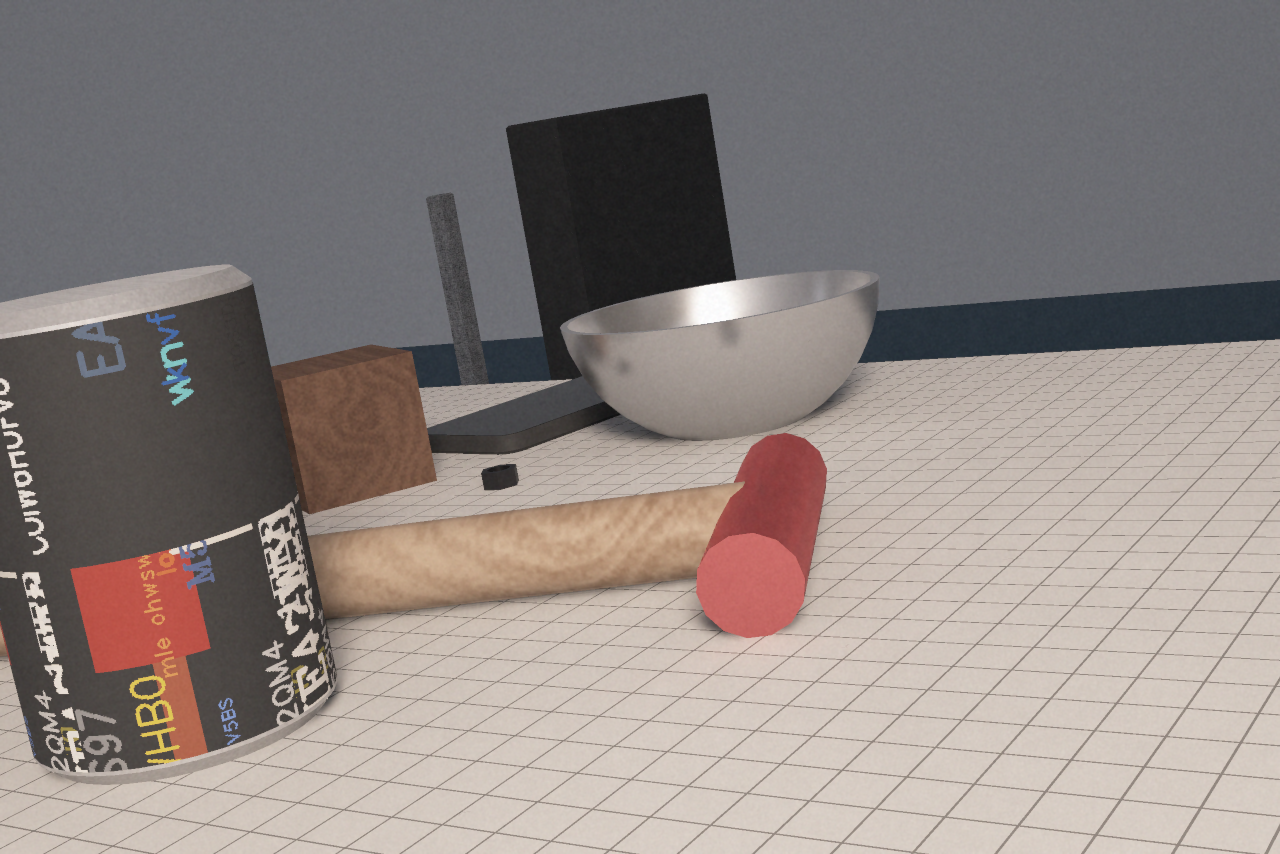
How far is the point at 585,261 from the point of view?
2.895 meters

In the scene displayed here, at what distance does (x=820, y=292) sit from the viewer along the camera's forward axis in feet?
2.250

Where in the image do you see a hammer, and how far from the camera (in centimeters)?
(601,548), 44.1 centimeters

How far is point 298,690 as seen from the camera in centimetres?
37.9

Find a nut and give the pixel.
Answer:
(500,477)

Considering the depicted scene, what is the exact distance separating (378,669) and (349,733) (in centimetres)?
4.4

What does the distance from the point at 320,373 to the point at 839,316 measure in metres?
0.199

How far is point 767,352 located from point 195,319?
27.4 cm

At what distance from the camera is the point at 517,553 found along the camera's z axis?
44.6cm

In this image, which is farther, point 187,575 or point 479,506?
point 479,506

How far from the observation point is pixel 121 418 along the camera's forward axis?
1.144 ft

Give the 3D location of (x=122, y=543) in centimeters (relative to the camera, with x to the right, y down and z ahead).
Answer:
(-11.4, 2.6, 35.3)

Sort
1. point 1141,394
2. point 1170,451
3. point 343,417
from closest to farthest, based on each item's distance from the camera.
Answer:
1. point 1170,451
2. point 1141,394
3. point 343,417

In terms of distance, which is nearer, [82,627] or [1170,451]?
[82,627]

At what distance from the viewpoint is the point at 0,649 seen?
0.482 metres

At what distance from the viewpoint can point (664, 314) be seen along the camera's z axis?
0.703 meters

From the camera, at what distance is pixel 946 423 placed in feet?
1.938

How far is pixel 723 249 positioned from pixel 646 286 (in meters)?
0.297

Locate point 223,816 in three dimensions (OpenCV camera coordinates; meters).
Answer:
(-0.088, 0.082, 0.339)
